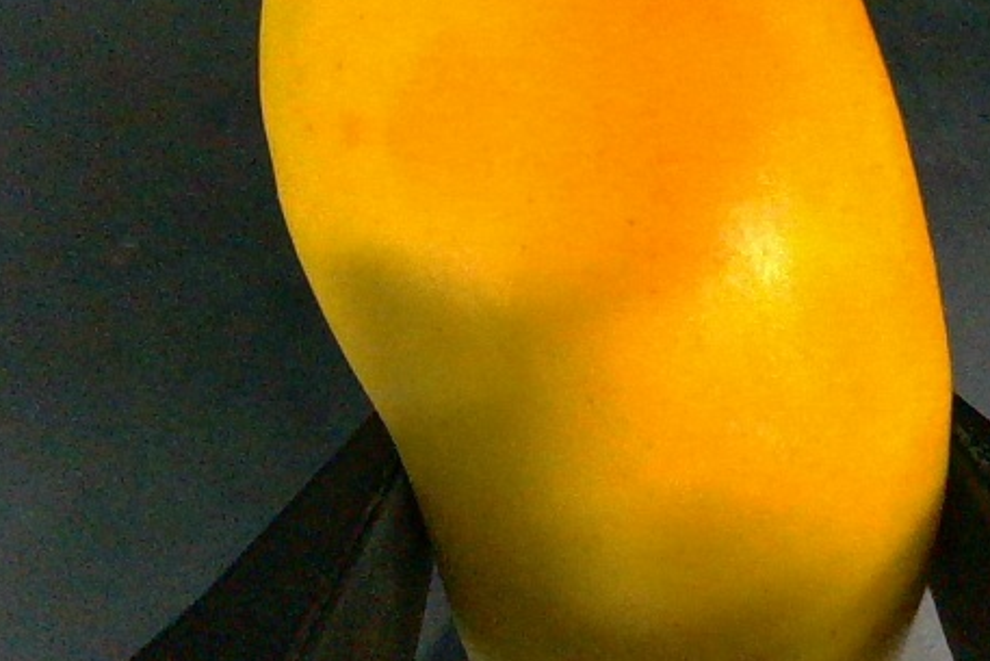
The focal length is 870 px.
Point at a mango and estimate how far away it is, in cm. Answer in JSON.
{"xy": [596, 187], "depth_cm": 6.5}
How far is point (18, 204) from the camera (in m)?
0.262
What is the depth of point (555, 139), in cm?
6.5
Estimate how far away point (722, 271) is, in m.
0.065
